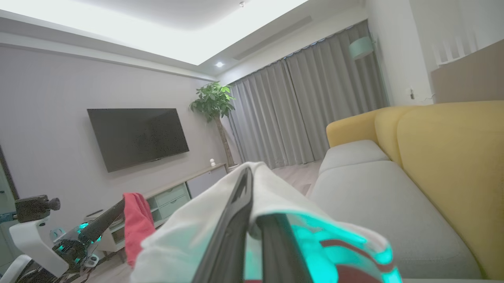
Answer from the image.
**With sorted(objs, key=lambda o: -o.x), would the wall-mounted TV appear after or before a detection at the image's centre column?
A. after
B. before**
A.

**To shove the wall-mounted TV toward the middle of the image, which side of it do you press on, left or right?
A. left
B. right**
A.

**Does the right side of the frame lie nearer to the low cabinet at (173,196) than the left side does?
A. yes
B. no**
B.

